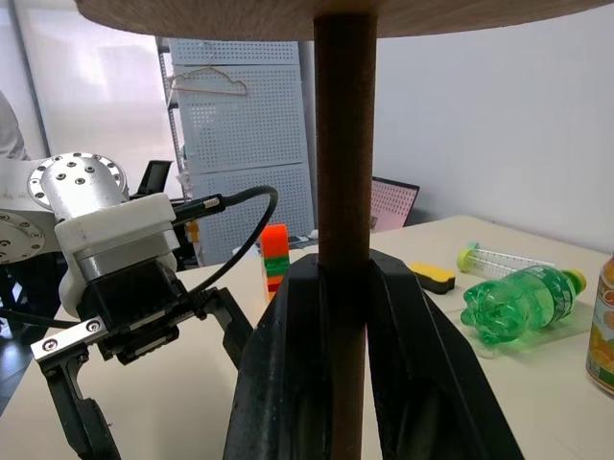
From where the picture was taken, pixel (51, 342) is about 166mm away.
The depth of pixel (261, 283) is 550mm.
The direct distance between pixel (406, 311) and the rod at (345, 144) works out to 36mm.
